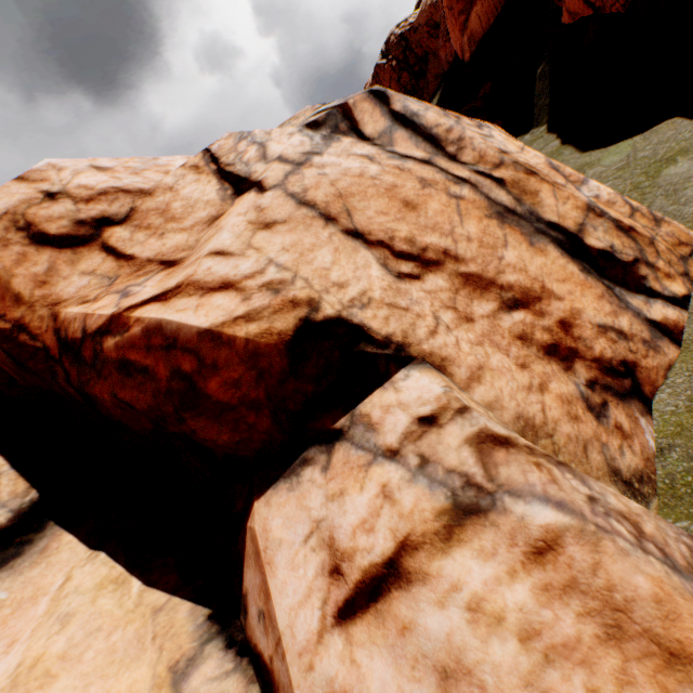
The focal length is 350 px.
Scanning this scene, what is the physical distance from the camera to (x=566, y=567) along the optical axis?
228cm

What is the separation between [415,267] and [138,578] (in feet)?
16.9

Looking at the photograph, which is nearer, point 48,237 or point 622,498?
point 622,498

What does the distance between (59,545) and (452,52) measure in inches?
1989

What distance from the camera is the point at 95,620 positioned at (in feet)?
10.9

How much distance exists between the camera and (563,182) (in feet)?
24.1

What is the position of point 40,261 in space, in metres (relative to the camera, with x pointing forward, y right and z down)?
(5.03, -4.44, -1.23)

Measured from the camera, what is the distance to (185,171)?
241 inches

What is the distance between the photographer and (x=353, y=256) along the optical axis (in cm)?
472

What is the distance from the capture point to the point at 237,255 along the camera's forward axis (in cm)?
440

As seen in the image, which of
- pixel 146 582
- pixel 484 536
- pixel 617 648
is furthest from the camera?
pixel 146 582

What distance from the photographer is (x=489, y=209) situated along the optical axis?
20.1 ft

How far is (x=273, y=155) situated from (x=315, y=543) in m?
6.05

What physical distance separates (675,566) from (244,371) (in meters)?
3.71

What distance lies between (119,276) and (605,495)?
20.4ft

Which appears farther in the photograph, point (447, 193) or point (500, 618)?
point (447, 193)

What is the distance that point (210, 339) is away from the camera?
3727 millimetres

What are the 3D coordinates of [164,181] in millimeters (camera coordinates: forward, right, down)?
(5949, -3133, -2835)

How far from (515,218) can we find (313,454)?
5.47m

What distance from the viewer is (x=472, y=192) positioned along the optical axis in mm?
6188

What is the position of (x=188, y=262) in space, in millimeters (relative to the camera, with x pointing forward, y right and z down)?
(4719, -2146, -1143)

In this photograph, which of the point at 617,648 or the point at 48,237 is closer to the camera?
the point at 617,648

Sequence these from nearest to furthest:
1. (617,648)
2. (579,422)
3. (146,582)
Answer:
1. (617,648)
2. (146,582)
3. (579,422)
